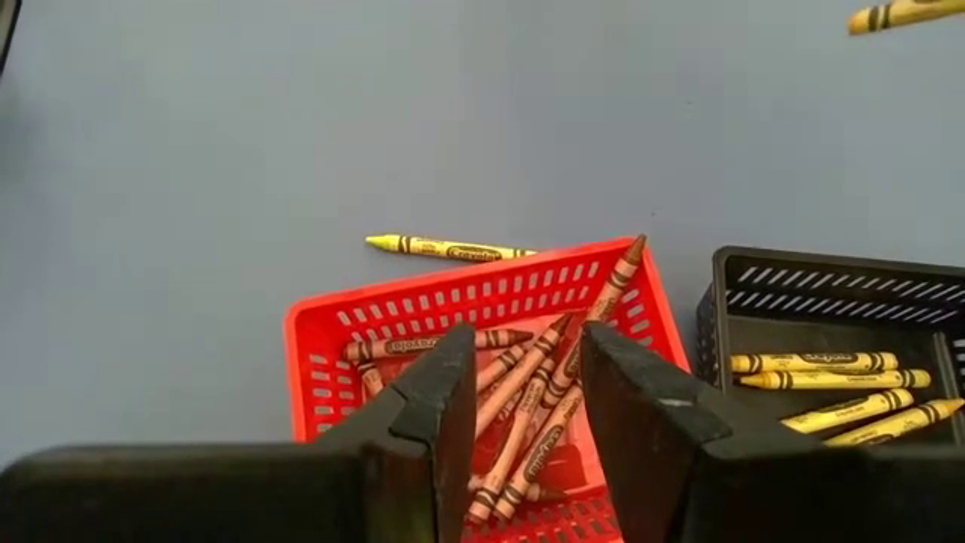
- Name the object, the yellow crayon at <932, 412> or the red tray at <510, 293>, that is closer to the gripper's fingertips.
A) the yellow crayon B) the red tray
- B) the red tray
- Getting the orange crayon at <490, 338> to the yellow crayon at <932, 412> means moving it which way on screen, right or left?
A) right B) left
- A) right
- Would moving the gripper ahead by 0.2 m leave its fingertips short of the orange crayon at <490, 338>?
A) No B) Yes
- A) No
